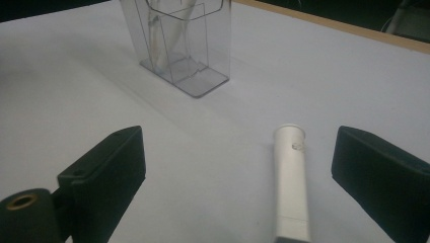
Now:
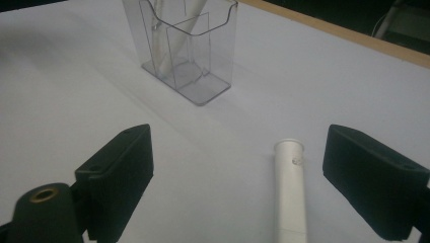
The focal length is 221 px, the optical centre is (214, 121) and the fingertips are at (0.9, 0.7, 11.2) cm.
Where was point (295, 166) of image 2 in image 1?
[295, 151]
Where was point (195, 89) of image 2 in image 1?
[192, 82]
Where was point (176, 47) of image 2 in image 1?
[172, 40]
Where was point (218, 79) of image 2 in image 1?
[216, 72]
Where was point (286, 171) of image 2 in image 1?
[285, 156]
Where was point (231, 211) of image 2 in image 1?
[227, 201]
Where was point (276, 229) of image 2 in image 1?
[275, 218]
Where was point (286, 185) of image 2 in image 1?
[285, 171]
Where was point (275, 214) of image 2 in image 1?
[274, 203]
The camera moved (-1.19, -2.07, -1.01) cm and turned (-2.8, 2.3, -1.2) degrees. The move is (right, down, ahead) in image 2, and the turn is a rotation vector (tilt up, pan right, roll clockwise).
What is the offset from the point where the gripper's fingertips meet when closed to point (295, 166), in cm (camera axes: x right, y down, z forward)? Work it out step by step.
In image 1: (295, 151)
Lens distortion: small
Corrected for the turn = (295, 151) rotated by (2.8, -2.3, 1.2) degrees = (284, 141)
Parallax in y = 141 - 166 = -25 px
Pixels from centre = 141 - 121 = 20 px
Depth = (focal length * move down - pixels from centre * move ahead) / parallax = (221 * (-2.07) - 20 * (-1.01)) / (-25) = (-457.47 - (-20.2)) / (-25) = -437.27 / (-25) = 17.5 cm
Right of the camera = (x - centre x) * depth / focal length = (295 - 214) * 17.5 / 221 = 6.4 cm
Down from the camera = (y - centre y) * depth / focal length = (166 - 121) * 17.5 / 221 = 3.6 cm
From the fingertips = (right, down, depth) - fingertips = (6.4, 3.6, 17.5) - (0.9, 0.7, 11.2) = (5.5, 2.9, 6.3) cm
Between the fingers? no
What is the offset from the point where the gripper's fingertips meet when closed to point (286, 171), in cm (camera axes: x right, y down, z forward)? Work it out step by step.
In image 1: (285, 156)
Lens distortion: small
Corrected for the turn = (285, 156) rotated by (2.8, -2.3, 1.2) degrees = (274, 146)
Parallax in y = 146 - 171 = -25 px
Pixels from centre = 146 - 121 = 25 px
Depth = (focal length * move down - pixels from centre * move ahead) / parallax = (221 * (-2.07) - 25 * (-1.01)) / (-25) = (-457.47 - (-25.25)) / (-25) = -432.22 / (-25) = 17.3 cm
Right of the camera = (x - centre x) * depth / focal length = (286 - 214) * 17.3 / 221 = 5.6 cm
Down from the camera = (y - centre y) * depth / focal length = (171 - 121) * 17.3 / 221 = 3.9 cm
From the fingertips = (right, down, depth) - fingertips = (5.6, 3.9, 17.3) - (0.9, 0.7, 11.2) = (4.7, 3.2, 6.1) cm
Between the fingers? no
